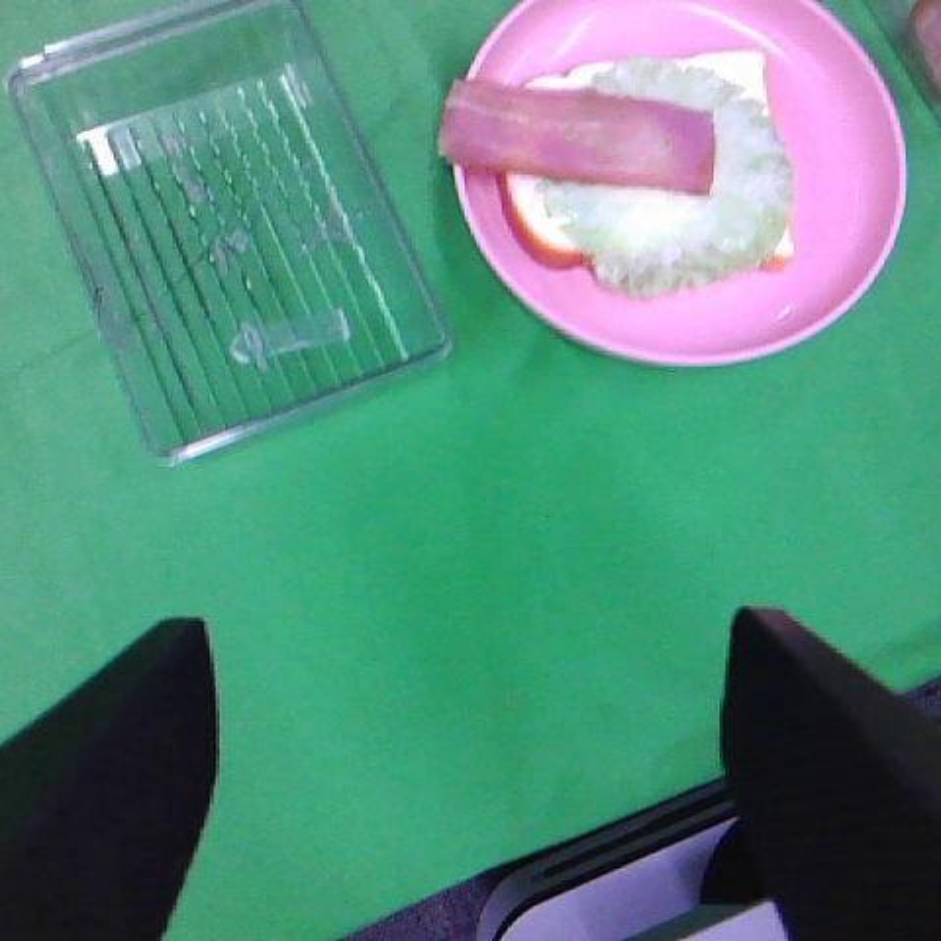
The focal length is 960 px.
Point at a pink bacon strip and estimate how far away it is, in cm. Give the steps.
Position in the image: (581, 136)
Edges: (443, 121), (714, 149)
Span in the image = √((714 - 443)² + (149 - 121)²) = 272 px
Real span ≈ 12.5 cm
Depth = focal length · real span / span in the image = 960 · 12.5 / 272 = 44.1 cm
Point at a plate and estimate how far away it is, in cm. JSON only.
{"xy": [834, 108], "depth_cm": 47.5}
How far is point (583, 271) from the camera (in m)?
0.457
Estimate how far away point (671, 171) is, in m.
0.442
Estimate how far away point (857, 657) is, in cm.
43.2
